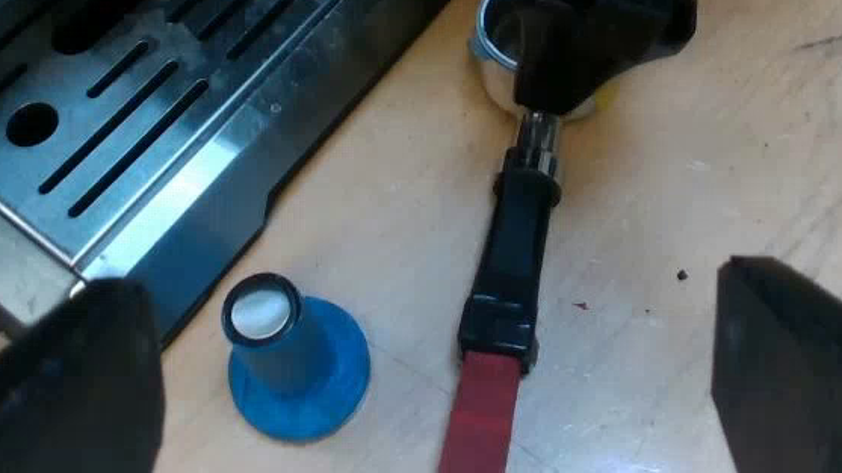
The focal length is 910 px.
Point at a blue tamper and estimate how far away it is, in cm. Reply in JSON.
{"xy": [297, 352], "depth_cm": 28.6}
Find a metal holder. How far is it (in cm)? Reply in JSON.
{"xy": [516, 247], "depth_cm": 33.0}
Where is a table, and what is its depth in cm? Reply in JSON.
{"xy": [705, 186], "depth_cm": 36.3}
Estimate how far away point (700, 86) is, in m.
0.387
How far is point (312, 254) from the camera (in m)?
0.362
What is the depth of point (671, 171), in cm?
36.8
